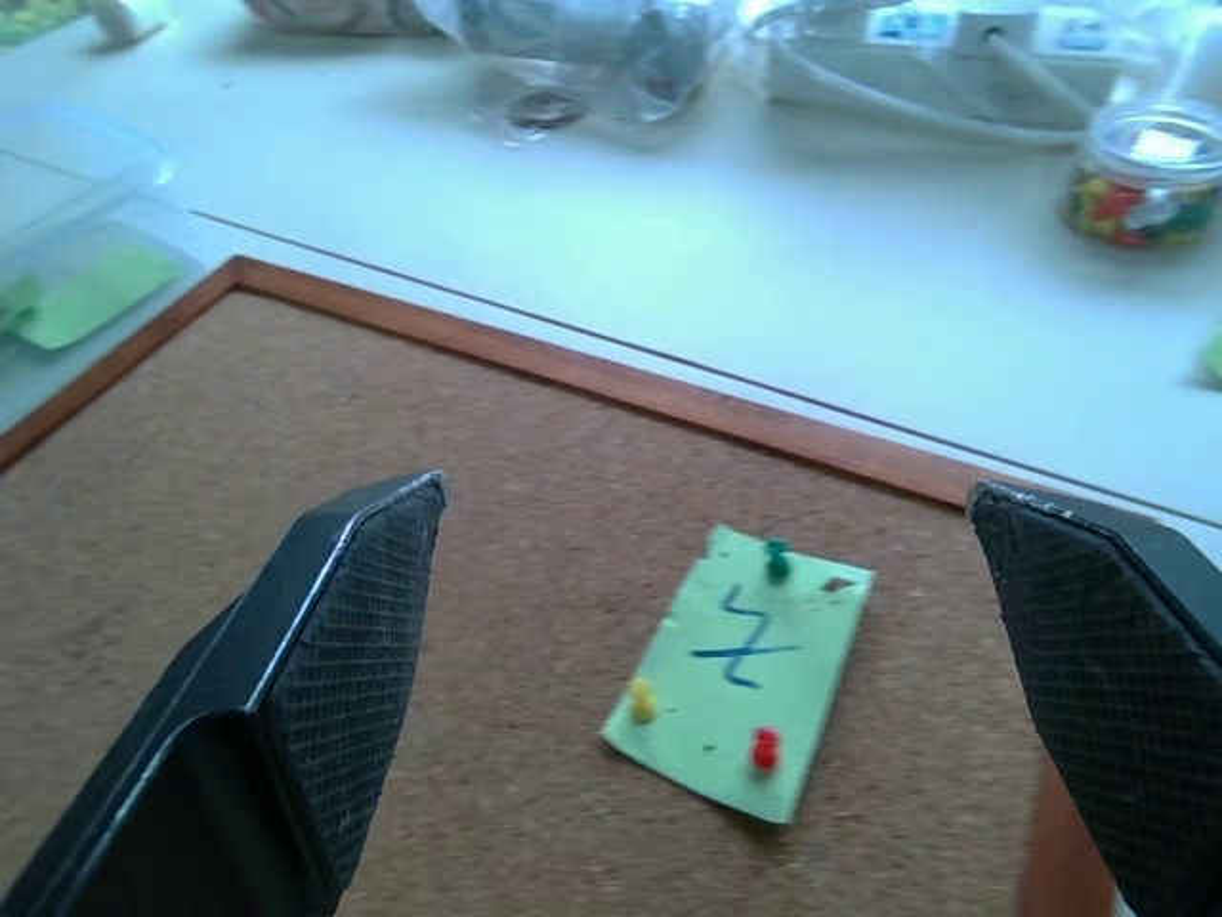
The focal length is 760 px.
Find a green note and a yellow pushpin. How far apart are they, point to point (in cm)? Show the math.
Green note: at (749, 650), depth ≈ 20.6 cm
Yellow pushpin: at (642, 698), depth ≈ 19.8 cm
Difference in the image plane ≈ 3.2 cm
Depth difference = 20.6 - 19.8 = 0.8 cm
Straight-line distance = √(difference in the image plane² + depth difference²) = √(3.2² + 0.8²) = 3.3 cm
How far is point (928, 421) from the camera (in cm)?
24.3
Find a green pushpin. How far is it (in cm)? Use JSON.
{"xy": [778, 564], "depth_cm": 21.9}
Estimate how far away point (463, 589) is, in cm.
23.1
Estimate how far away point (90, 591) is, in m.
0.244
